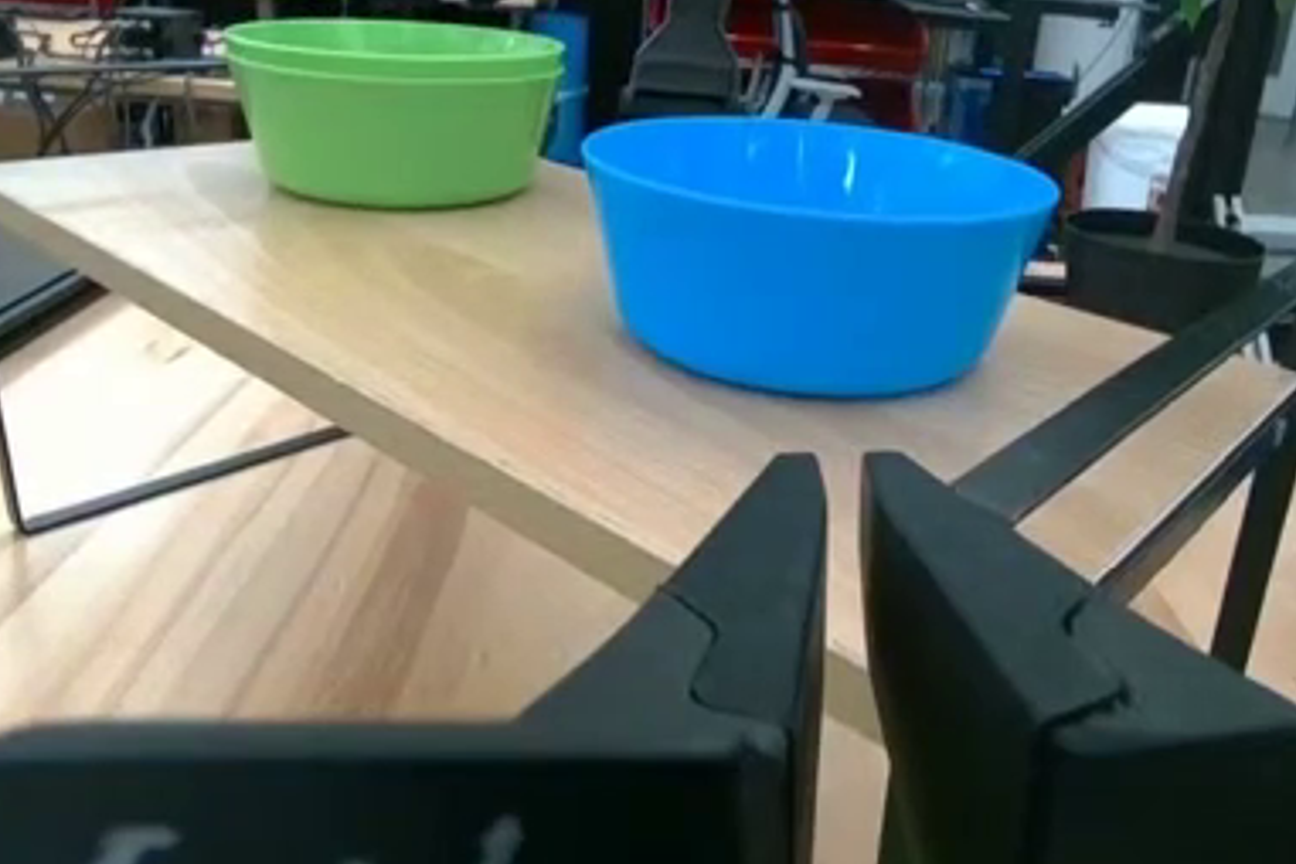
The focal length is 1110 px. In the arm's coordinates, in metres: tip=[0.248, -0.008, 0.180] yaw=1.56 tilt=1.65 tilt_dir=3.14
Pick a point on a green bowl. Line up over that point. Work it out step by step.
Green bowl: at (372, 141)
Spot straight below the gripper: below the image
Error right in the image ≈ -0.135 m
Error up in the image ≈ 0.266 m
Image right, in the arm's axes = (cos(yaw), sin(yaw)) = (cos(1.56), sin(1.56)) = (0.011, 1.000)
Image up, in the arm's axes = (-sin(yaw), cos(yaw)) = (-1.000, 0.011)
Move = error right × image right + error up × image up = -0.135 × (0.011, 1.000) + 0.266 × (-1.000, 0.011) = (-0.267, -0.132) m
Goal = tip + move = (0.248, -0.008) + (-0.267, -0.132) = (-0.019, -0.140) m
Distance to move = √((-0.267)² + (-0.132)²) = 0.298 m
Lined up before the move (within 0.02 m)? 0.298 ≥ 0.02, so no
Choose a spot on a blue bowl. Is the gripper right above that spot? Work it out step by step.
Blue bowl: at (818, 246)
Spot straight below the gripper: below the image
Error right in the image ≈ 0.005 m
Error up in the image ≈ 0.123 m
Image right, in the arm's axes = (cos(yaw), sin(yaw)) = (cos(1.56), sin(1.56)) = (0.011, 1.000)
Image up, in the arm's axes = (-sin(yaw), cos(yaw)) = (-1.000, 0.011)
Move = error right × image right + error up × image up = 0.005 × (0.011, 1.000) + 0.123 × (-1.000, 0.011) = (-0.123, 0.006) m
Goal = tip + move = (0.248, -0.008) + (-0.123, 0.006) = (0.125, -0.002) m
Distance to move = √((-0.123)² + 0.006²) = 0.123 m
Lined up (within 0.02 m)? 0.123 ≥ 0.02, so no
